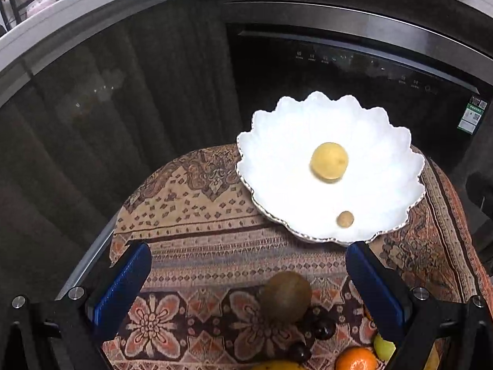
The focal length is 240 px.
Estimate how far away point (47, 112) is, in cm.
24.7
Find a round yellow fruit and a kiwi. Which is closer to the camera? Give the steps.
Round yellow fruit: pixel (328, 161), depth ≈ 33.6 cm
Kiwi: pixel (285, 296), depth ≈ 23.2 cm
Comparison: 23.2 < 33.6
Answer: kiwi
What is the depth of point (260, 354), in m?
0.226
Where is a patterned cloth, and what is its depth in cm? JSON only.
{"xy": [212, 222], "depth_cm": 35.1}
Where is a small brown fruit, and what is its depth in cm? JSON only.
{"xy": [345, 219], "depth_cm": 29.2}
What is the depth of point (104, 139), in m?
0.361
